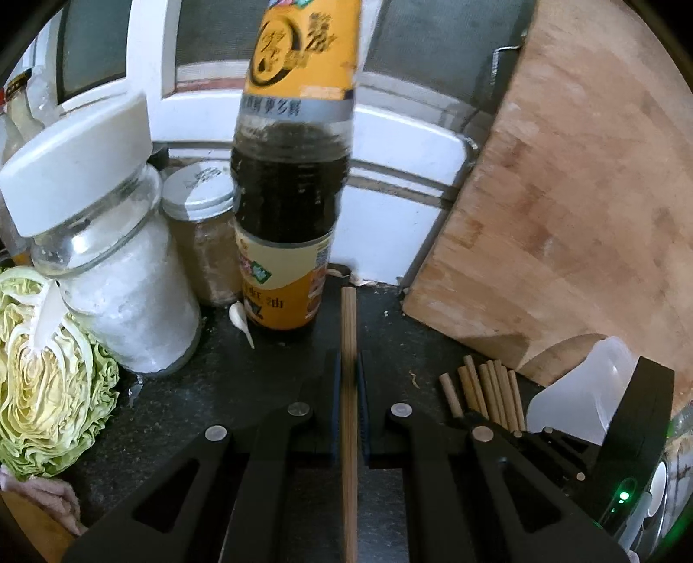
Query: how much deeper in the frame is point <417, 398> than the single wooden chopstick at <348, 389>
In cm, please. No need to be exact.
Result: 7 cm
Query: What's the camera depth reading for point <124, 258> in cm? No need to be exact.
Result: 9 cm
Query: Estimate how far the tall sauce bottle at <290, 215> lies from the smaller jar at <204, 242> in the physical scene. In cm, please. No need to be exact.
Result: 7 cm
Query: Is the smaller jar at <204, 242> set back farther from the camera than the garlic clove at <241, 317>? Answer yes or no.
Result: no
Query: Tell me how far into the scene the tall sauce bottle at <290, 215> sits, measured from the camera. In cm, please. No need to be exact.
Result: 11 cm
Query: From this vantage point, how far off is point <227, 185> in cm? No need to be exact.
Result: 14 cm
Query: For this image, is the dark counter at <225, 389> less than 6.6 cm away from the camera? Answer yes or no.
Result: no
